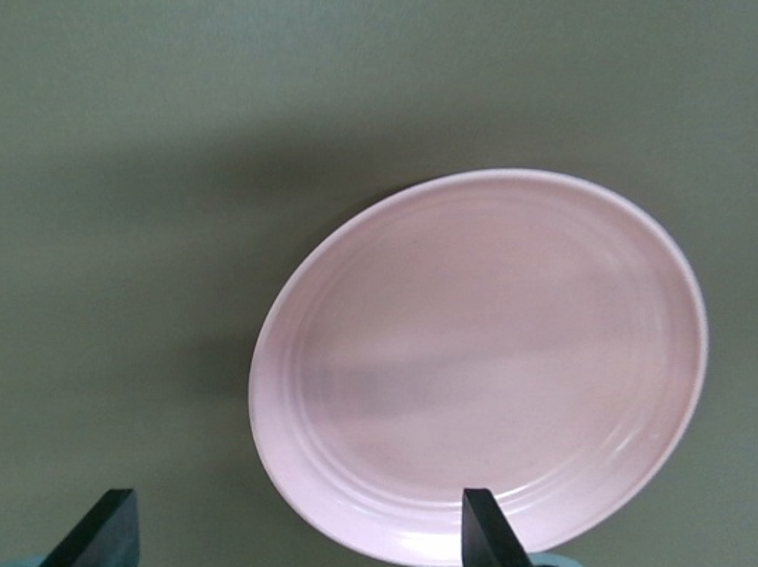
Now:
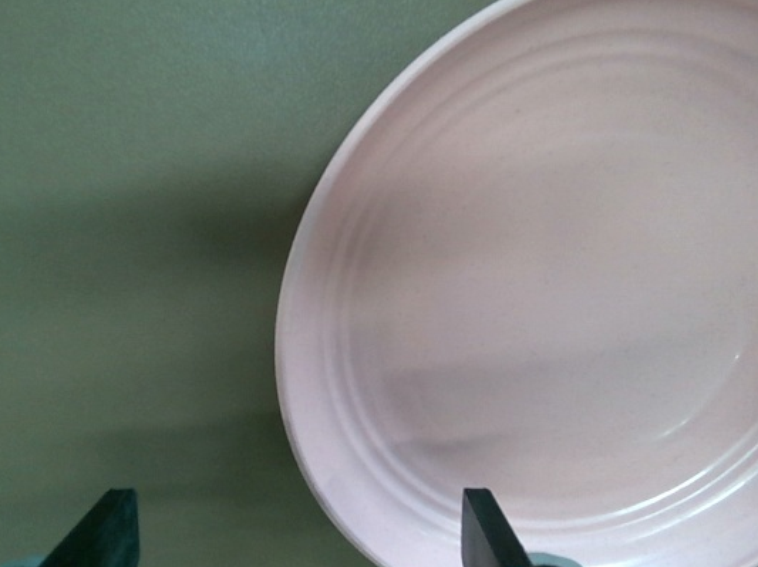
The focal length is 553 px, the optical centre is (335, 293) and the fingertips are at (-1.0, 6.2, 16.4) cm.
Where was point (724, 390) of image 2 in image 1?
[565, 418]
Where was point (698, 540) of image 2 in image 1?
[541, 519]
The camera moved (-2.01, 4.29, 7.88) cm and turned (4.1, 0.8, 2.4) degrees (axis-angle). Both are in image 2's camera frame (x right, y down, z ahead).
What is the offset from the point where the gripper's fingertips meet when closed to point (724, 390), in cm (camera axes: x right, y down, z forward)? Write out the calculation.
In image 1: (565, 418)
Lens distortion: small
Without the rotation = (565, 418) rotated by (-4.1, -0.8, -2.4) degrees = (566, 450)
Shift in x = 566 - 724 = -158 px
Pixels from centre = 566 - 335 = 231 px
Depth = (focal length × move right - pixels from centre × move ahead) / shift = (553 × (-2.01) - 231 × 7.88) / (-158) = (-1111.53 - 1820.28) / (-158) = -2931.81 / (-158) = 18.6 cm
Right of the camera ≈ 13.3 cm
Down from the camera ≈ 3.3 cm
Offset = (right, down, depth) - fingertips = (13.3, 3.3, 18.6) - (-1.0, 6.2, 16.4) = (14.3, -2.9, 2.2) cm
Between the fingers? no
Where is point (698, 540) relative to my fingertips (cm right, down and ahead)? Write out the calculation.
In image 1: (541, 519)
Lens distortion: small
Without the rotation = (541, 519) rotated by (-4.1, -0.8, -2.4) degrees = (549, 556)
Shift in x = 549 - 698 = -149 px
Pixels from centre = 549 - 335 = 214 px
Depth = (focal length × move right - pixels from centre × move ahead) / shift = (553 × (-2.01) - 214 × 7.88) / (-149) = (-1111.53 - 1686.32) / (-149) = -2797.85 / (-149) = 18.8 cm
Right of the camera ≈ 12.5 cm
Down from the camera ≈ 8.5 cm
Offset = (right, down, depth) - fingertips = (12.5, 8.5, 18.8) - (-1.0, 6.2, 16.4) = (13.5, 2.3, 2.4) cm
Between the fingers? no
